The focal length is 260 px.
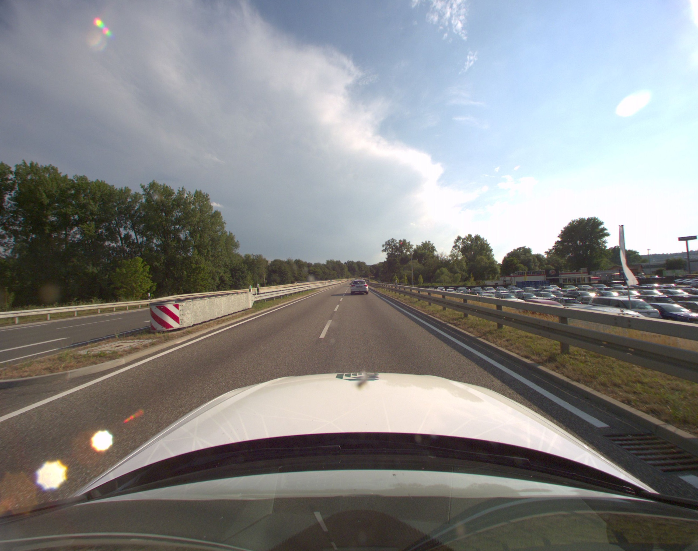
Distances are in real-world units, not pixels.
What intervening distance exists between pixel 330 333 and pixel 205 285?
55.7 metres

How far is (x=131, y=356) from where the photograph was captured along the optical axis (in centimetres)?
518

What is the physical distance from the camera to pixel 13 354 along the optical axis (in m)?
6.39

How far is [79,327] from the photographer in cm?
1195

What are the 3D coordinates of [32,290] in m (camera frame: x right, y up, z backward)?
(-80.86, -4.15, -65.82)

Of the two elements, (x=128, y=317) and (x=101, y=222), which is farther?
(x=101, y=222)

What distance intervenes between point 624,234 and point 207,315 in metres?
25.6

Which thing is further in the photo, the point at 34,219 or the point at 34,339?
the point at 34,219

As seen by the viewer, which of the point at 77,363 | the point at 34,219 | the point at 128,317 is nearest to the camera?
the point at 77,363

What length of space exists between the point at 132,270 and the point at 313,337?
43614mm

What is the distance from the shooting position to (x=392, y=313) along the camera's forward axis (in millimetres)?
12180

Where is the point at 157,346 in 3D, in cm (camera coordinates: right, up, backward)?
(-445, -163, -592)

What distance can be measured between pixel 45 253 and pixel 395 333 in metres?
103

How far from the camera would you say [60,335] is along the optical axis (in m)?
9.50

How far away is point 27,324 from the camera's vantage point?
14786 millimetres

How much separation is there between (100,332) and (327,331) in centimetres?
848

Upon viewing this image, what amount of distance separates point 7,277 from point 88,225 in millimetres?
21214

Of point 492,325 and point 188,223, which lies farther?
point 188,223

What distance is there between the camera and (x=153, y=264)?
73.2 m

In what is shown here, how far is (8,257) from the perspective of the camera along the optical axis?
6184 cm

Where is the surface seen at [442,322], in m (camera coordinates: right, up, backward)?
(2.96, -1.59, -8.75)

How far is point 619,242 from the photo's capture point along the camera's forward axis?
17070 millimetres

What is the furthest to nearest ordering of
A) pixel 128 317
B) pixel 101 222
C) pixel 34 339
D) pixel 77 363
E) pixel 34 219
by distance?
pixel 101 222
pixel 34 219
pixel 128 317
pixel 34 339
pixel 77 363
